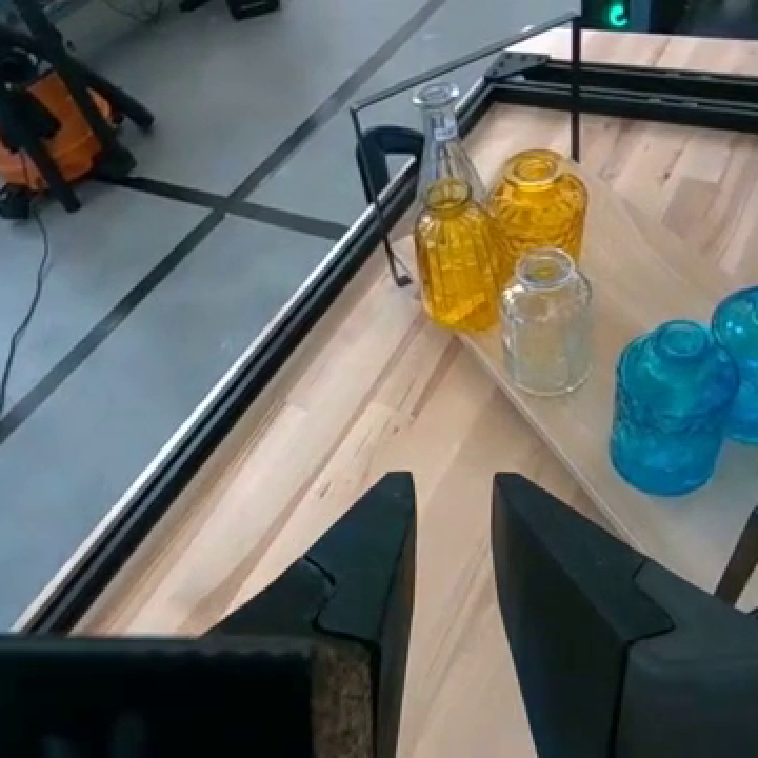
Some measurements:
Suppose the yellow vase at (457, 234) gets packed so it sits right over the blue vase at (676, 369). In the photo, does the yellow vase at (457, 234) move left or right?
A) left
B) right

B

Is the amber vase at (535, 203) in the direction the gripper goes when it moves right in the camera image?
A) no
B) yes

B

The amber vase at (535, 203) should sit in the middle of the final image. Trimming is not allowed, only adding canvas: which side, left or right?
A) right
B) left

A

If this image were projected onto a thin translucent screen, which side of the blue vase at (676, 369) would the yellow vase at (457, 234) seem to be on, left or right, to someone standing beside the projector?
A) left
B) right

A

